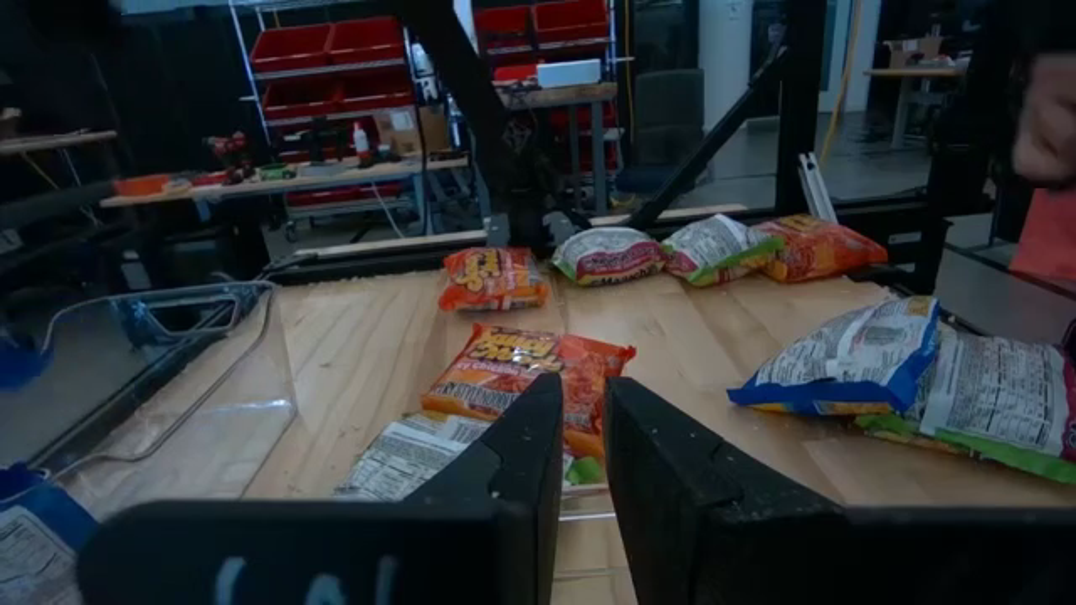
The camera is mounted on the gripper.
Operator: Which way would a fan aimed from the orange-red packet at (495, 278) at the blue packet at (849, 370) push the air, left or right as seen by the camera?
A) right
B) left
Robot: A) right
Operator: With the camera held level facing south, which way from centre lies the blue packet at (849, 370), west or east?
A) west
B) east
Robot: A) west
Operator: A curtain is raised over the photo from its bottom edge. Which of the orange-red packet at (495, 278) or the blue packet at (849, 370) gets covered first?
A) the orange-red packet
B) the blue packet
Robot: B) the blue packet
